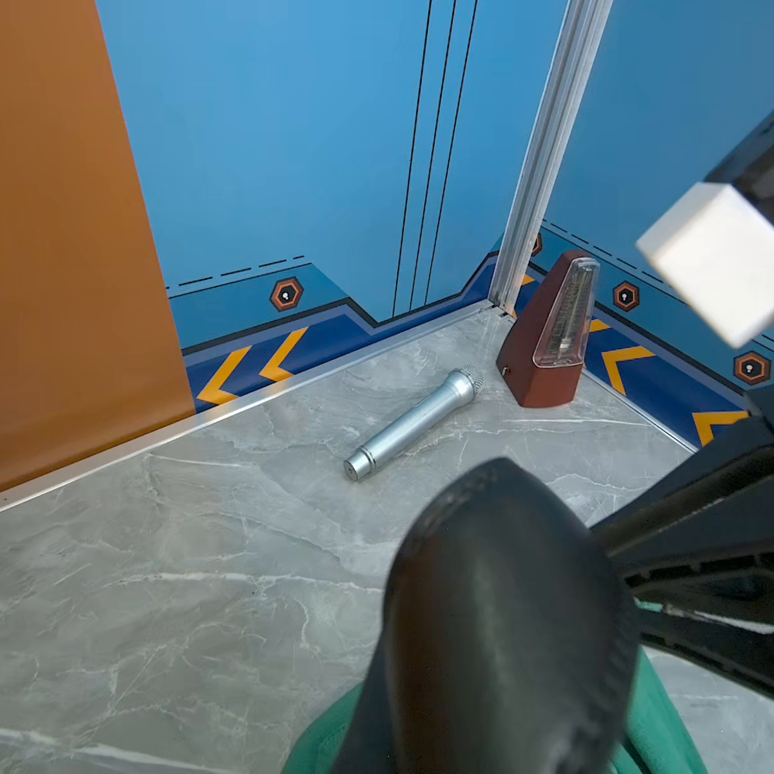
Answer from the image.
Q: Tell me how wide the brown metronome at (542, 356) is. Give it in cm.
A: Measured across, the brown metronome at (542, 356) comes to 9.9 cm.
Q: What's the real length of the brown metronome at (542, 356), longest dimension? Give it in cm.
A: The overall length of the brown metronome at (542, 356) works out to 20.9 cm.
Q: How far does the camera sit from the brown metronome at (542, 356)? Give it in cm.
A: From the look of it, the brown metronome at (542, 356) is 60.8 cm from the camera.
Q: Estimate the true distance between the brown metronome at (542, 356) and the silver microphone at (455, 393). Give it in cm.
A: Taking depth into account, the brown metronome at (542, 356) and the silver microphone at (455, 393) are 13.5 cm apart.
